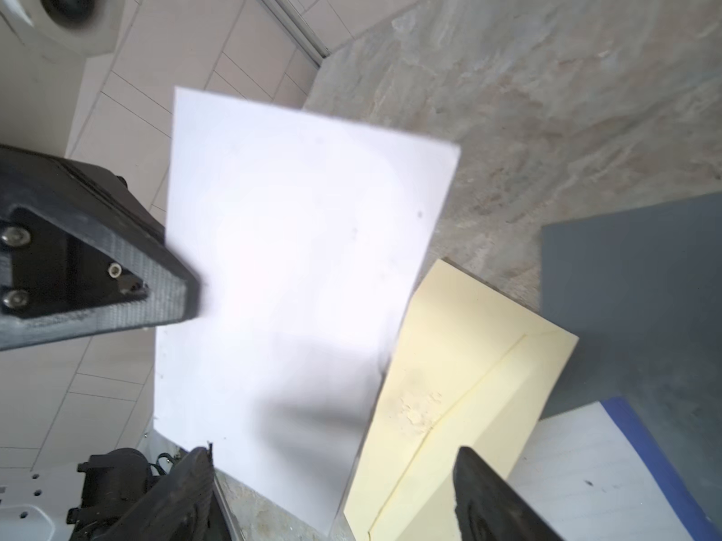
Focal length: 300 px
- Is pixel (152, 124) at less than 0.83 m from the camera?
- yes
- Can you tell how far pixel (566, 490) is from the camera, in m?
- That's 0.18 m.
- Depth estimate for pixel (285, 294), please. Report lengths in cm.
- Maybe 9 cm.
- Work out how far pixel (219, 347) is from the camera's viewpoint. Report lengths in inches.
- 4 in.
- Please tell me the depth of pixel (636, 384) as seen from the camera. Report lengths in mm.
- Maybe 186 mm.
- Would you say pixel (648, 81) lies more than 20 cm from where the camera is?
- yes
